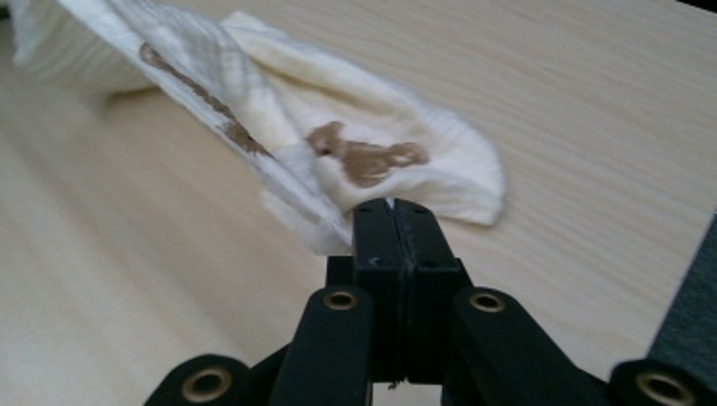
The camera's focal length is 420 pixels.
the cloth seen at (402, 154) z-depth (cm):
25.9
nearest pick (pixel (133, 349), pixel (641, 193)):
pixel (133, 349)
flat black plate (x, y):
Not found.
